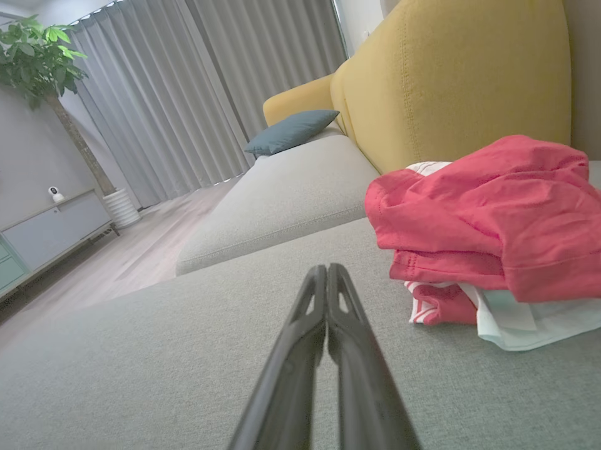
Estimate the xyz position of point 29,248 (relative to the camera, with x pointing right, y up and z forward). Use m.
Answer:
(-1.886, -0.165, 2.224)

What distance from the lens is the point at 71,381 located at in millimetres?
341

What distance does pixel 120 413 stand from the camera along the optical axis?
10.54 inches

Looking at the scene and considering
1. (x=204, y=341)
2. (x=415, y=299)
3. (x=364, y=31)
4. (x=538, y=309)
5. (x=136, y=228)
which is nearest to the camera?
(x=538, y=309)

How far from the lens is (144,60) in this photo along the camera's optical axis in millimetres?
3556

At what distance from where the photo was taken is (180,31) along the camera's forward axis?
11.252ft

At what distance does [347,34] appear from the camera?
2.952 meters

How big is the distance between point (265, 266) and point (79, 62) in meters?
4.158

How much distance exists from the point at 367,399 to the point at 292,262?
351 mm

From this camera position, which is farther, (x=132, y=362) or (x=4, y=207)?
(x=4, y=207)

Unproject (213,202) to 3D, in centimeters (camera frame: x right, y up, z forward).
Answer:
(-81.2, 20.4, 300.5)

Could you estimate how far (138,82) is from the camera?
3640 mm

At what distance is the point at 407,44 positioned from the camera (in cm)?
51.2

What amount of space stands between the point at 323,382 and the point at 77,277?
2.606m

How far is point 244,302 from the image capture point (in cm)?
35.2

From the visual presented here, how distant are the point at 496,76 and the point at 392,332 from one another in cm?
48.5

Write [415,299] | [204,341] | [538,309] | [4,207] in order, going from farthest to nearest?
1. [4,207]
2. [204,341]
3. [415,299]
4. [538,309]

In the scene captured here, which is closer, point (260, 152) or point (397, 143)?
point (397, 143)

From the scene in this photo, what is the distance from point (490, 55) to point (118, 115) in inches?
165.04

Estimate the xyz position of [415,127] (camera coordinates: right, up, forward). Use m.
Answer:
(0.205, 0.174, 0.551)

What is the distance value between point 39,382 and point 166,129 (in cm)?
388.7

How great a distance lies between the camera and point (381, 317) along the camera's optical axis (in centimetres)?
25.3
